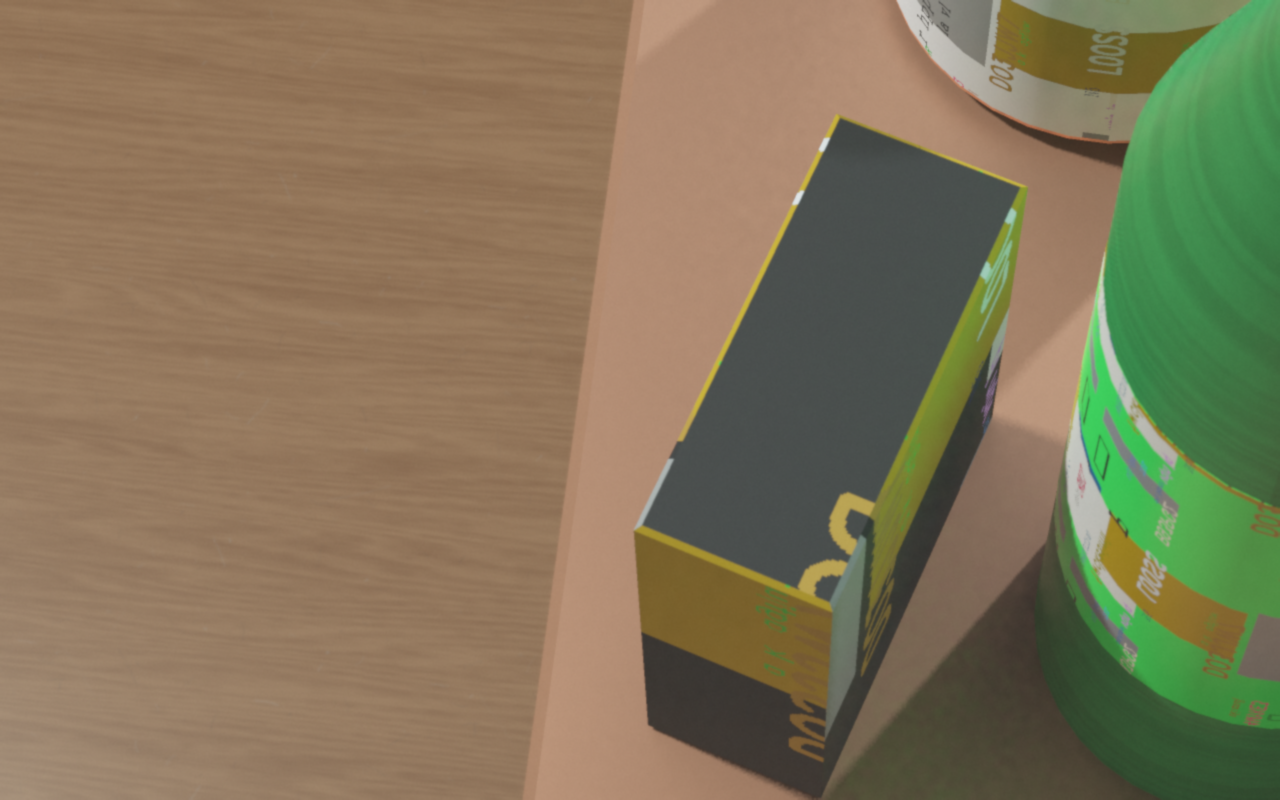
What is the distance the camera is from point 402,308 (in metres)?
1.379

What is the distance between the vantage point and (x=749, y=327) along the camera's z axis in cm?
48.3

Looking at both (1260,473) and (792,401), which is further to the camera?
(792,401)

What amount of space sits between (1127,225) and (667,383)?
0.156 meters

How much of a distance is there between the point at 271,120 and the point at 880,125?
85.0 centimetres

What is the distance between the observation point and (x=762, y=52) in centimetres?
59.1

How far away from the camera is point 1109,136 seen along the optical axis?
576mm

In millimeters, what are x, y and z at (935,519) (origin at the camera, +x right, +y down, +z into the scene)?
(44, 18, 541)

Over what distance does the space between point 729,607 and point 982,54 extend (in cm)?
12.5

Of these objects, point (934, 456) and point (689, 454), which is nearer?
point (689, 454)

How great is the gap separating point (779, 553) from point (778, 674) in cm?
3.3

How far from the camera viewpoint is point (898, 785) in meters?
0.540

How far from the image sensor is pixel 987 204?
0.490 metres

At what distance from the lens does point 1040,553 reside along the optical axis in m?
0.554

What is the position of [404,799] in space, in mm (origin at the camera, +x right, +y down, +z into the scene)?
(-84, 142, 1300)

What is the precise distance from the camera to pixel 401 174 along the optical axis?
1402 mm

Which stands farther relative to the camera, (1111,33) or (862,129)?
(1111,33)
